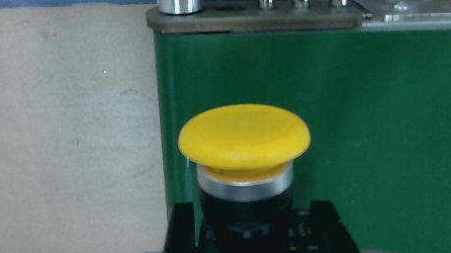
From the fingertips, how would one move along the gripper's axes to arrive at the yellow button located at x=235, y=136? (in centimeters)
1 centimetre left / 4 centimetres up / 2 centimetres back
